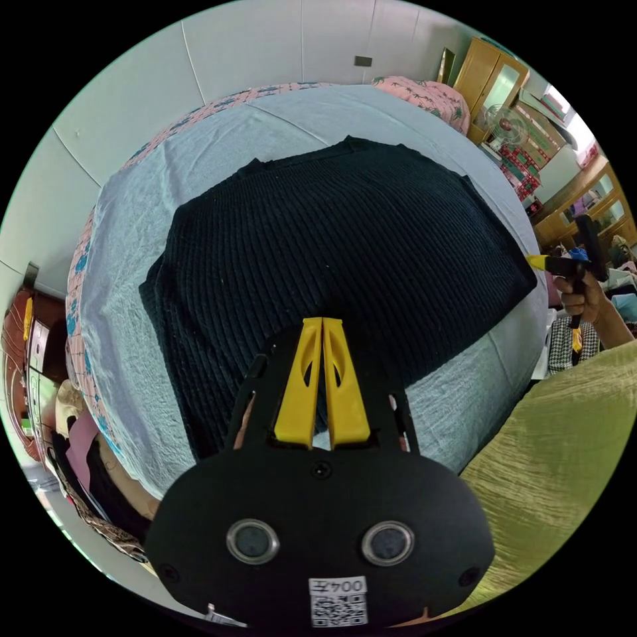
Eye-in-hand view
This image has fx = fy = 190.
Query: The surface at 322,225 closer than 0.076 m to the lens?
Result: no
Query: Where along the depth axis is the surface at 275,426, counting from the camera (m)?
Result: 0.064 m
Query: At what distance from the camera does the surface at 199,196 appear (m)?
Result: 0.207 m
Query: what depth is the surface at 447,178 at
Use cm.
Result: 22.3 cm
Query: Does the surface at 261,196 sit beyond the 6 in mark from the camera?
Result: yes
